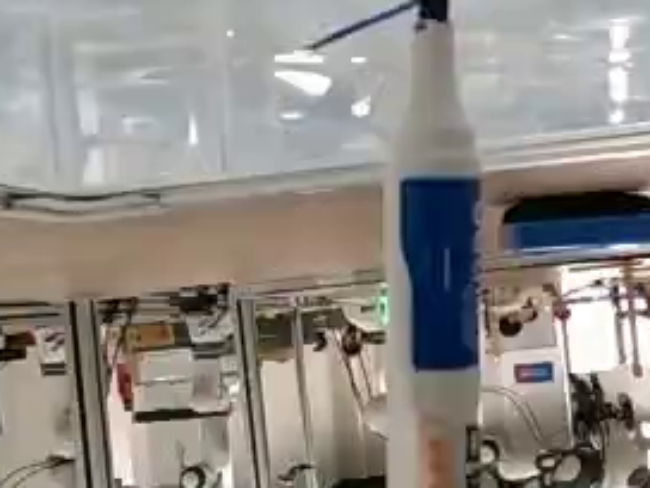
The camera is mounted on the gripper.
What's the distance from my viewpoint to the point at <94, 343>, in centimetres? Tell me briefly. Depth: 156.8 cm.
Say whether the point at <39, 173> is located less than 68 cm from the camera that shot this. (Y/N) Y
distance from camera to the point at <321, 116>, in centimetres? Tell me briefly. Somewhere near 25.2 cm.
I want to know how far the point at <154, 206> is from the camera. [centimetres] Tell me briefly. The depth is 36.7 cm.
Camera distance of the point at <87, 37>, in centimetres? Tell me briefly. Its depth is about 17.5 cm.
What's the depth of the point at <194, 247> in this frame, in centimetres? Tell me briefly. 78.0 cm, roughly.
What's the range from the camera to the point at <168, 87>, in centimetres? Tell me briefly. The camera is 21.2 cm from the point at <168, 87>.
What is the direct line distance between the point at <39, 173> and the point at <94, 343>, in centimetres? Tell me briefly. Approximately 130.9 cm.
